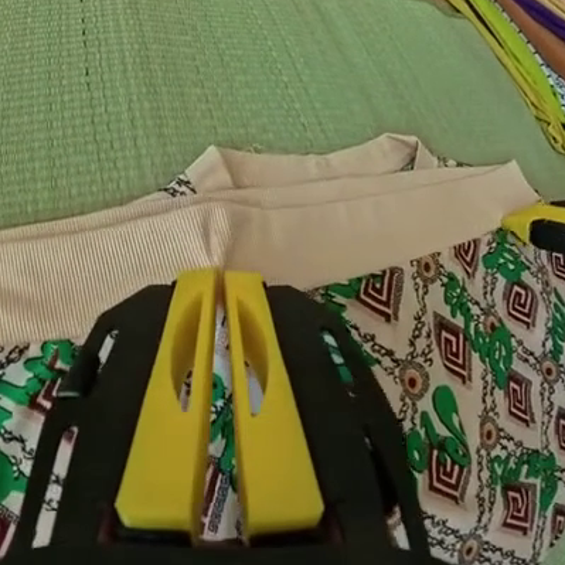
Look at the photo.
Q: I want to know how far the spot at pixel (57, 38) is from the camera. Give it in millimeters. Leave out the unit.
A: 281
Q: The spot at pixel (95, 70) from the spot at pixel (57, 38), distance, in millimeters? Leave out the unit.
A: 56
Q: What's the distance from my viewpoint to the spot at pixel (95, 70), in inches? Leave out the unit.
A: 11.3
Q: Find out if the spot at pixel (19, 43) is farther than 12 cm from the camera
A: Yes
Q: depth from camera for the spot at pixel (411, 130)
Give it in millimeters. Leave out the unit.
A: 433
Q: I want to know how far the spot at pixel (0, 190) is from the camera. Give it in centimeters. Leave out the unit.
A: 22.6
